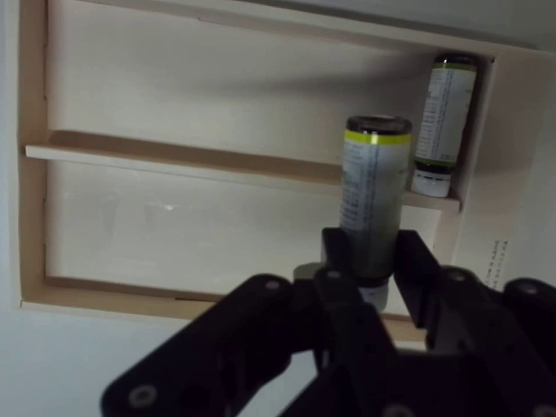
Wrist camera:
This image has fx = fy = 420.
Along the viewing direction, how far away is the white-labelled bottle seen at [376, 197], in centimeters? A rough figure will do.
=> around 15 cm
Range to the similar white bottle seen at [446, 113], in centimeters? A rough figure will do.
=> around 23 cm
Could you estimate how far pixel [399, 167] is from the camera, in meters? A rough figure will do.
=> around 0.15 m
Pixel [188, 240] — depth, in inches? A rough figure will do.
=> around 11 in
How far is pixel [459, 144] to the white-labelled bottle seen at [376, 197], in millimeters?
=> around 116 mm
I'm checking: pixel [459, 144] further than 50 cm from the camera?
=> no
